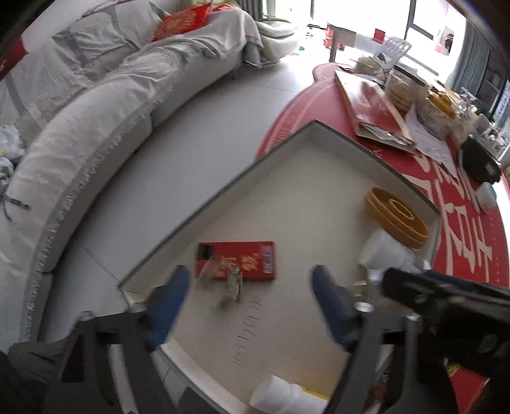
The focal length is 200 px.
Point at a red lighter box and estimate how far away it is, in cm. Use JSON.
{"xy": [254, 258], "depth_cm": 16.2}
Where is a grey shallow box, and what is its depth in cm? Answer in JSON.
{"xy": [302, 197], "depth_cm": 20.3}
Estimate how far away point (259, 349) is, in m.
0.14
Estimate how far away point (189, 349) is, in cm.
13.5
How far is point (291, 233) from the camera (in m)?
0.18
